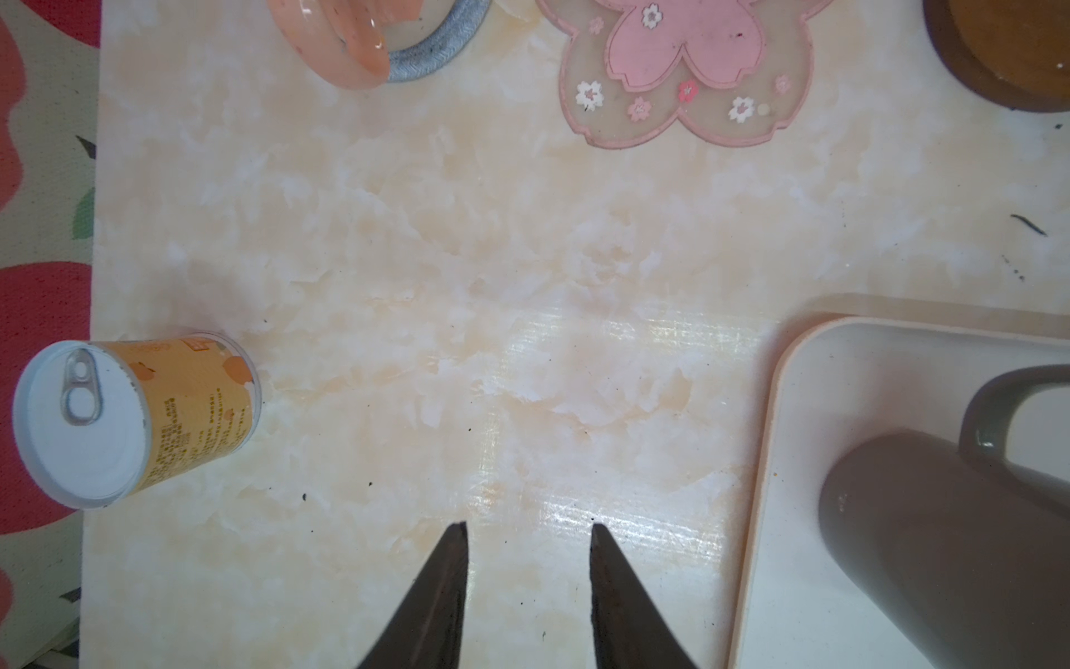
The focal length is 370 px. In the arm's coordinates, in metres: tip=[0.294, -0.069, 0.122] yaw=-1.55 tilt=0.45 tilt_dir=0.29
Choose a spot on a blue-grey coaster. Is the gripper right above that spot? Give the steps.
Blue-grey coaster: pixel (444, 45)
Where the gripper would land: (553, 418)
Gap right in the picture: about -0.056 m
Gap up in the picture: about 0.186 m
Picture right, in the arm's axes = (cos(yaw), sin(yaw)) = (cos(-1.55), sin(-1.55)) = (0.021, -1.000)
Picture up, in the arm's axes = (-sin(yaw), cos(yaw)) = (1.000, 0.021)
Move = gap right * picture right + gap up * picture up = -0.056 * (0.021, -1.000) + 0.186 * (1.000, 0.021) = (0.185, 0.060) m
New position = tip + move = (0.294, -0.069) + (0.185, 0.060) = (0.479, -0.009) m
Length of the move = sqrt(0.185^2 + 0.060^2) = 0.194 m
Lined up (within 0.02 m)? 0.194 >= 0.02, so no
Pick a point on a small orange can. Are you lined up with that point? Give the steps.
Small orange can: pixel (133, 418)
Where the gripper would land: (553, 418)
Gap right in the picture: about -0.187 m
Gap up in the picture: about 0.009 m
Picture right, in the arm's axes = (cos(yaw), sin(yaw)) = (cos(-1.55), sin(-1.55)) = (0.021, -1.000)
Picture up, in the arm's axes = (-sin(yaw), cos(yaw)) = (1.000, 0.021)
Move = gap right * picture right + gap up * picture up = -0.187 * (0.021, -1.000) + 0.009 * (1.000, 0.021) = (0.005, 0.187) m
New position = tip + move = (0.294, -0.069) + (0.005, 0.187) = (0.299, 0.118) m
Length of the move = sqrt(0.005^2 + 0.187^2) = 0.187 m
Lined up (within 0.02 m)? 0.187 >= 0.02, so no
